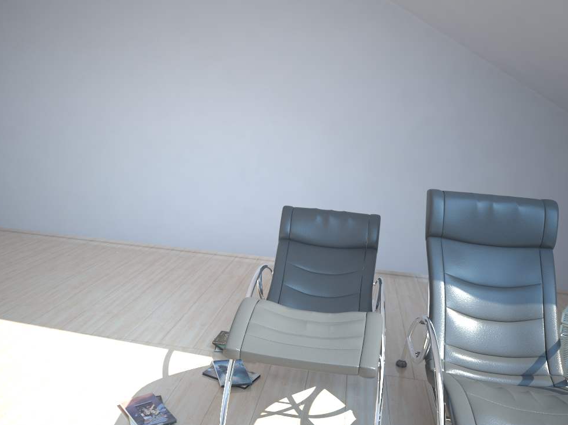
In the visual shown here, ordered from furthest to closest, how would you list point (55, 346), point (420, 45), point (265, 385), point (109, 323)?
point (420, 45) → point (109, 323) → point (55, 346) → point (265, 385)

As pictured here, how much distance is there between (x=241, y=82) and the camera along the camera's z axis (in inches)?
216

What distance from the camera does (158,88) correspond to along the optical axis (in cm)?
563

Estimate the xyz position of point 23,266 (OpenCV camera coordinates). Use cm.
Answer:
(-252, 52, 500)

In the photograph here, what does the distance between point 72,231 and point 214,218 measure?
175cm

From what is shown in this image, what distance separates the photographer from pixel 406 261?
5.58 meters

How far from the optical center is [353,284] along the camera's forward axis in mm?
3446

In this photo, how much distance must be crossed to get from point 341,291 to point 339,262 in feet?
0.85

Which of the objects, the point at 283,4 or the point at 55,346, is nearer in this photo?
the point at 55,346

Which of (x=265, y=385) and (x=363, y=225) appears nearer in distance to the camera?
(x=265, y=385)

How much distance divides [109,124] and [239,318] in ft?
13.5

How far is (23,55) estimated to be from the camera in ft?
19.0

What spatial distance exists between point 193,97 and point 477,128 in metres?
2.99

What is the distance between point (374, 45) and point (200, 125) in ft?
6.60

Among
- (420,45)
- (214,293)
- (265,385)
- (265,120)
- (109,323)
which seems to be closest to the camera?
(265,385)

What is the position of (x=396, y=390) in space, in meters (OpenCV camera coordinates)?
(0.70, 1.11, 3.22)

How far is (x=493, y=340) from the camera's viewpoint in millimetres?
2804

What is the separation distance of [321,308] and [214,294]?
154 cm

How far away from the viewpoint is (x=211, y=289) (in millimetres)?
4750

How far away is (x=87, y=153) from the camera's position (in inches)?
232

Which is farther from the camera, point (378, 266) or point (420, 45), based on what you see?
point (378, 266)

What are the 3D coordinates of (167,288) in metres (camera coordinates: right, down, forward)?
(-1.06, 0.69, 4.69)

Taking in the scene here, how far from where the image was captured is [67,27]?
566cm
